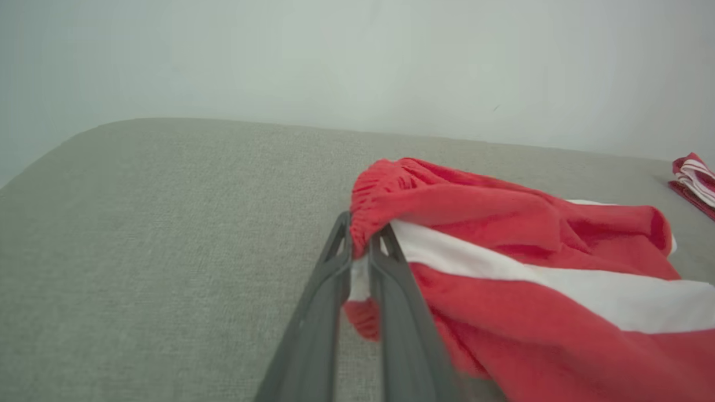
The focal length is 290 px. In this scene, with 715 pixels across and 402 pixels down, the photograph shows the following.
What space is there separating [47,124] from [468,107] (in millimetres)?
755

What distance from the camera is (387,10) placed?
0.41m

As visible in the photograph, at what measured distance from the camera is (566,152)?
0.42m

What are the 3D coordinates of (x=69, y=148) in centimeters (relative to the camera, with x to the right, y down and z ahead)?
(-31.1, -5.7, 28.7)

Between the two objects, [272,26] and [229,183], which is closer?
[229,183]

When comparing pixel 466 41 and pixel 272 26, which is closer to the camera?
pixel 272 26

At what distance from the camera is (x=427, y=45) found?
44.8 cm

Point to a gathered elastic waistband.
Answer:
[380,187]

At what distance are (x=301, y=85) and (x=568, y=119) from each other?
0.53 meters

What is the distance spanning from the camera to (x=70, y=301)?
0.16 metres

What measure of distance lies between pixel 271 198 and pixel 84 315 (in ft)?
0.44

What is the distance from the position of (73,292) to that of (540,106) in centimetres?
68.8

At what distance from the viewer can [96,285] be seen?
0.17m

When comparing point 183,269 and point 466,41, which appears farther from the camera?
point 466,41

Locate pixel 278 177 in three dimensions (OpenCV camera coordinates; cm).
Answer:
(-7.4, -2.1, 26.1)

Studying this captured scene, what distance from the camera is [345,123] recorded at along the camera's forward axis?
518 mm

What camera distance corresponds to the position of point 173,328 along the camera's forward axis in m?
0.15

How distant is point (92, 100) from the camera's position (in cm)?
44.4
